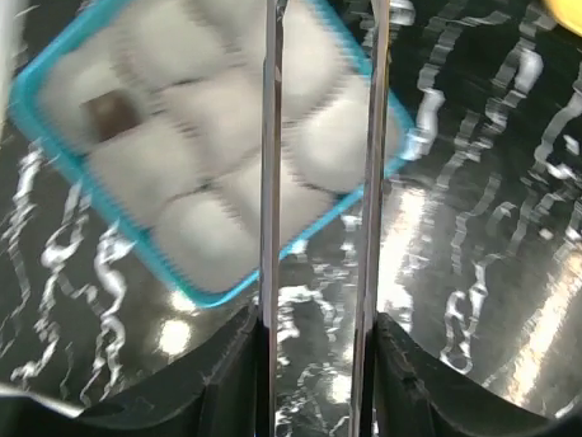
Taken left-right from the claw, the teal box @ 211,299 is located 7.6 cm left.
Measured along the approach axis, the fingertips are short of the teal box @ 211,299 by 11.4 cm.
